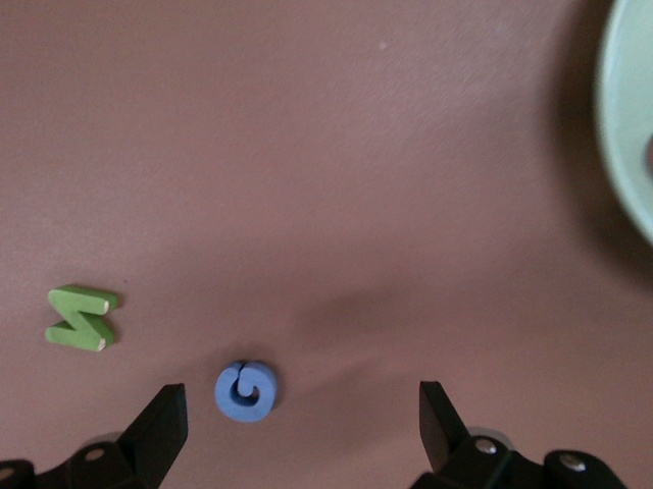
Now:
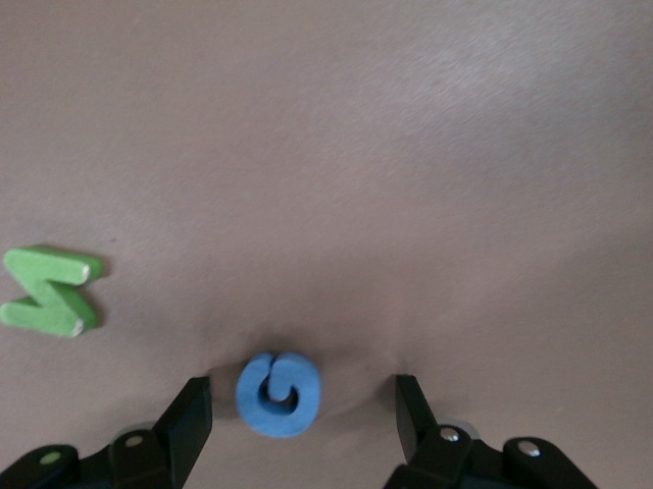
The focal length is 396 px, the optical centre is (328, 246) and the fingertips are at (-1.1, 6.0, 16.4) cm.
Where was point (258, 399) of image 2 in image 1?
[230, 395]
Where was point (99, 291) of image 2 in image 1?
[116, 318]
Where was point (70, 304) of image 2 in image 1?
[96, 327]
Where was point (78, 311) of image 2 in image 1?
[101, 332]
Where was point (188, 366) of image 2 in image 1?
[181, 371]
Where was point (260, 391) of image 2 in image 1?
[232, 390]
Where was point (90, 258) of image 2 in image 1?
[109, 294]
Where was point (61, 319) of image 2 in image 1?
[90, 338]
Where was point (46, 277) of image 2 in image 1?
[78, 309]
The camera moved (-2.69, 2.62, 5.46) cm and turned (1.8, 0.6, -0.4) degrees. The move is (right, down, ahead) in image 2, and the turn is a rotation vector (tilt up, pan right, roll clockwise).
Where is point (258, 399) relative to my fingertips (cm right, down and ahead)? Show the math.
Same point in image 1: (230, 395)
Lens distortion: small
Corrected for the turn = (230, 395) rotated by (-1.8, -0.6, 0.4) degrees = (223, 409)
Parallax in x = 223 − 258 = -35 px
Pixels from centre = 223 − 328 = -105 px
Depth = (focal length × move right − pixels from centre × move ahead) / parallax = (396 × (-2.69) − (-105) × 5.46) / (-35) = (-1065.24 − (-573.3)) / (-35) = -491.94 / (-35) = 14.1 cm
Right of the camera = (x − centre x) × depth / focal length = (258 − 328) × 14.1 / 396 = -2.5 cm
Down from the camera = (y − centre y) × depth / focal length = (399 − 246) × 14.1 / 396 = 5.4 cm
Offset = (right, down, depth) − fingertips = (-2.5, 5.4, 14.1) − (-1.1, 6.0, 16.4) = (-1.4, -0.6, -2.3) cm
Between the fingers? yes
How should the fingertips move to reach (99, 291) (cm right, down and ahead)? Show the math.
Same point in image 1: (116, 318)
Lens distortion: small
Corrected for the turn = (116, 318) rotated by (-1.8, -0.6, 0.4) degrees = (109, 330)
Parallax in y = 330 − 291 = 39 px
Pixels from centre = 330 − 246 = 84 px
Depth = (focal length × move down − pixels from centre × move ahead) / parallax = (396 × 2.62 − 84 × 5.46) / 39 = (1037.52 − 458.64) / 39 = 578.88 / 39 = 14.8 cm
Right of the camera = (x − centre x) × depth / focal length = (99 − 328) × 14.8 / 396 = -8.6 cm
Down from the camera = (y − centre y) × depth / focal length = (291 − 246) × 14.8 / 396 = 1.7 cm
Offset = (right, down, depth) − fingertips = (-8.6, 1.7, 14.8) − (-1.1, 6.0, 16.4) = (-7.5, -4.3, -1.6) cm
Between the fingers? no
